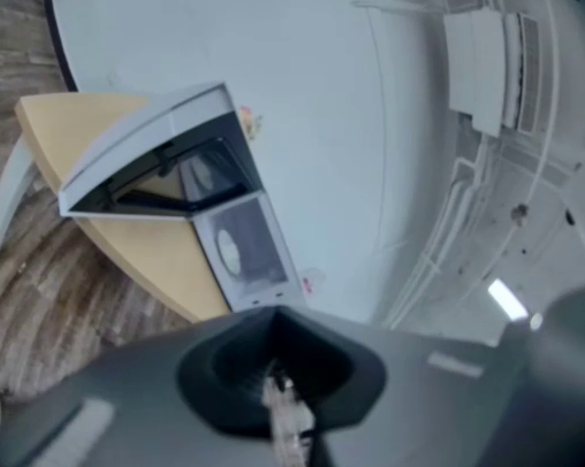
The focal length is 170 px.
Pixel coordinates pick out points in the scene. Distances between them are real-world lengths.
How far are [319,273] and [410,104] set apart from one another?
205.1cm

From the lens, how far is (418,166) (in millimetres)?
1620

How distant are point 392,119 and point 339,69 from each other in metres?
0.643

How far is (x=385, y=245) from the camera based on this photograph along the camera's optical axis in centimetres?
232.1

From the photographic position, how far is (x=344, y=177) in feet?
4.652

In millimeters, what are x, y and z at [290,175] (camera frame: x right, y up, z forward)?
(-8, 432, 1244)

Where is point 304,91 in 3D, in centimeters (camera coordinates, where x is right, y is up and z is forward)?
(9.7, 89.4, 90.0)

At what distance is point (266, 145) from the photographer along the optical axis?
104.2cm

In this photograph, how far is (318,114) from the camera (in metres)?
1.023

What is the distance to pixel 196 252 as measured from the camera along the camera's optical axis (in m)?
0.439

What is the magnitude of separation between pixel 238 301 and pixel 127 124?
1.698ft

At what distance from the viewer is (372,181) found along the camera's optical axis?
5.064ft

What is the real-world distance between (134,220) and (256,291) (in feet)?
1.279

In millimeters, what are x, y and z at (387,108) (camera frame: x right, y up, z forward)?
(801, 994, 1138)

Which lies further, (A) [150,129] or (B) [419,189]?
(B) [419,189]

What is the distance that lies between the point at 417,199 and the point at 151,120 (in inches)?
99.87

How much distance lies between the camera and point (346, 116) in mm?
1090

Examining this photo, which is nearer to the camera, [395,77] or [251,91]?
[251,91]

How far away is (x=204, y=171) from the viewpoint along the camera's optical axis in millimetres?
228

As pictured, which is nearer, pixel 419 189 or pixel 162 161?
pixel 162 161

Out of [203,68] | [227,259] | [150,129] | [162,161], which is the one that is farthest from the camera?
[203,68]

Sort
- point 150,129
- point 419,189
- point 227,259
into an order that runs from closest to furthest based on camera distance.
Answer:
1. point 150,129
2. point 227,259
3. point 419,189

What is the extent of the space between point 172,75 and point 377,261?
9.855 ft
